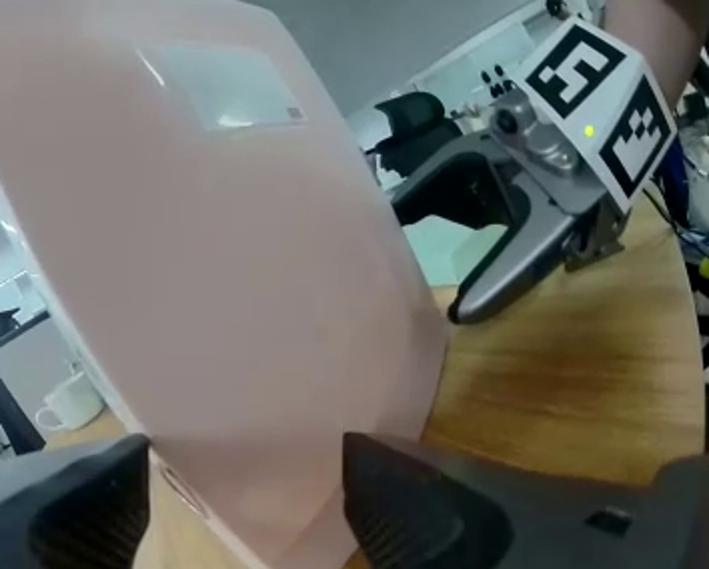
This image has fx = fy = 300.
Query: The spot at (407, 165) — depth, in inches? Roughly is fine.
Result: Looks like 44 in.
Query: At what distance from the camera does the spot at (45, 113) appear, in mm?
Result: 49 mm.
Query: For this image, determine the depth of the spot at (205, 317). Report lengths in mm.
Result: Its depth is about 87 mm.
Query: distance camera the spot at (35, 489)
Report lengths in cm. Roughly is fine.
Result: Estimated at 3 cm.
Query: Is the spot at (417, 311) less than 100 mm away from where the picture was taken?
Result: No
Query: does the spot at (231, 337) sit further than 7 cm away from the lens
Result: Yes
